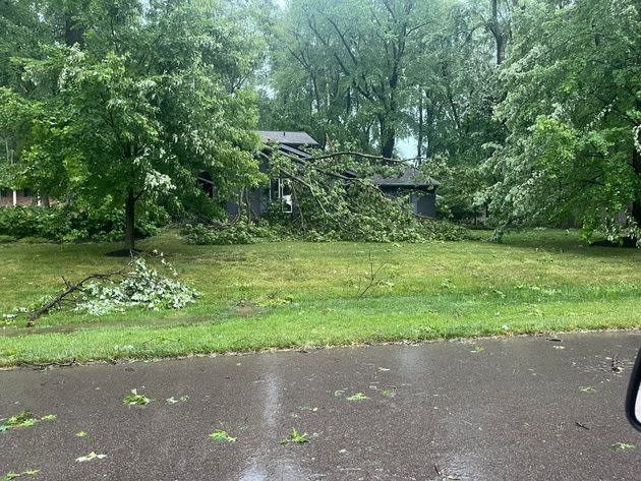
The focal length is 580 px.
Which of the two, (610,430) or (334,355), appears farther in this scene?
(334,355)

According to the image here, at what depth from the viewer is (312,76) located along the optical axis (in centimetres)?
4747

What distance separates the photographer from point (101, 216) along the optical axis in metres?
19.2

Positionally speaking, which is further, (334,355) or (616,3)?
(616,3)

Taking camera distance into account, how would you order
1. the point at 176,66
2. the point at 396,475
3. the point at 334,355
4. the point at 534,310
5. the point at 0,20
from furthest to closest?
the point at 0,20, the point at 176,66, the point at 534,310, the point at 334,355, the point at 396,475

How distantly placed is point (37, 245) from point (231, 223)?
250 inches

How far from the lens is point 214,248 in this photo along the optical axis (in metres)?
18.3

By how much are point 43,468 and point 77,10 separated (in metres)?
16.4

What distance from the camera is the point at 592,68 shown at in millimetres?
16281

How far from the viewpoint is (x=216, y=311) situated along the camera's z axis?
9.43m

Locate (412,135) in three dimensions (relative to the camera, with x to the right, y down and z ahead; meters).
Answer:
(7.97, -9.07, 50.50)

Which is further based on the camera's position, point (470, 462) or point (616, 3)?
point (616, 3)

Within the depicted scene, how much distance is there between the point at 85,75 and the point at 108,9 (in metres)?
3.74

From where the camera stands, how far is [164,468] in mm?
3566

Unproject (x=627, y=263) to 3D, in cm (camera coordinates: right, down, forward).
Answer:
(754, 58, 1435)

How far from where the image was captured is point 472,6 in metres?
34.7

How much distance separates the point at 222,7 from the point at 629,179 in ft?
130

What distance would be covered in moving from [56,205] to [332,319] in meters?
16.9

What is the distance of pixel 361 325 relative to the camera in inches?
299

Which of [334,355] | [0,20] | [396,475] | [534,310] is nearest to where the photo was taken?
[396,475]

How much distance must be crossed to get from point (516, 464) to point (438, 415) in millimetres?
902

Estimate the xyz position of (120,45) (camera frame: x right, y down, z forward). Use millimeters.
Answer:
(-5225, -5105, 15250)

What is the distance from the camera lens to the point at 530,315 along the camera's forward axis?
8148 millimetres
